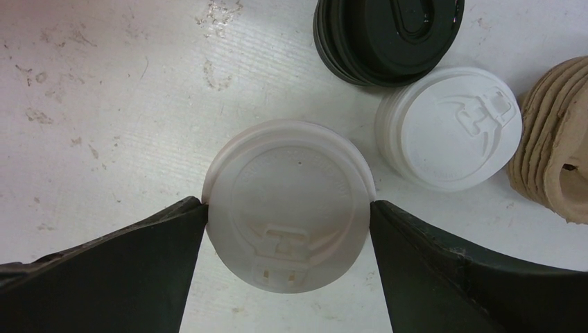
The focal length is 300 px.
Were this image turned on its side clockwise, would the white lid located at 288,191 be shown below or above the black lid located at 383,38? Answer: above
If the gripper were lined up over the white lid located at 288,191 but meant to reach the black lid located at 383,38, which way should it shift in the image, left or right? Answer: right
